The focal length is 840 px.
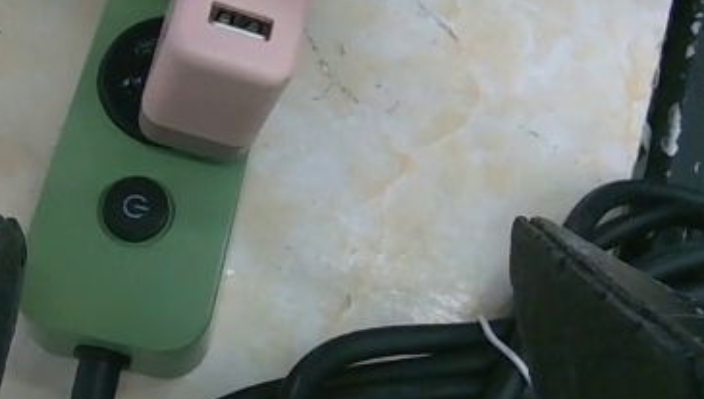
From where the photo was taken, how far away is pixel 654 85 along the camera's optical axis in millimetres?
269

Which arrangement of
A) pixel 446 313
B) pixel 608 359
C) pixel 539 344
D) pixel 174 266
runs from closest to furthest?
pixel 608 359
pixel 539 344
pixel 174 266
pixel 446 313

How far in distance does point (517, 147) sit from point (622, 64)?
49 mm

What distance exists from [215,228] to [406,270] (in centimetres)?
6.0

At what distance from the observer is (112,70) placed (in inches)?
7.85

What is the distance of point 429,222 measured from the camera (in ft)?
0.773

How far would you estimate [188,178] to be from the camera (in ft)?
0.642

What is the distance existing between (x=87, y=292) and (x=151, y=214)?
2.2 cm

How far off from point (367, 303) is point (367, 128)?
0.051 meters

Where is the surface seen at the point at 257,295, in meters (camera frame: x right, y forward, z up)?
(-0.025, 0.219, -0.025)

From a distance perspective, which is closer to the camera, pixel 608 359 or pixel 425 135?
pixel 608 359

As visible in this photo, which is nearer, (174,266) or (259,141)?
(174,266)

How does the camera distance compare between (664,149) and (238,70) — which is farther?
(664,149)

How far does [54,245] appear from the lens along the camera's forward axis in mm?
183

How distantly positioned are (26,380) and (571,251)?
0.137 m

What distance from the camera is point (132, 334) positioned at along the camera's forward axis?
0.592 feet

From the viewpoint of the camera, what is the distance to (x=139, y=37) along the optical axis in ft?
0.670

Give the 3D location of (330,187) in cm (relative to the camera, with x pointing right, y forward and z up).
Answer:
(-0.7, 23.4, 0.4)

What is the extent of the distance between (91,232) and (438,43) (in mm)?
125

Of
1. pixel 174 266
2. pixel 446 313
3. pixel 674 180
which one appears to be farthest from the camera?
pixel 674 180

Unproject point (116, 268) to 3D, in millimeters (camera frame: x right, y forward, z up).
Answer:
(-53, 185, -16)

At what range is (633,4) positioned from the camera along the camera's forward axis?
0.911 feet

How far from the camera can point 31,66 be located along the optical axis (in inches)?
9.00
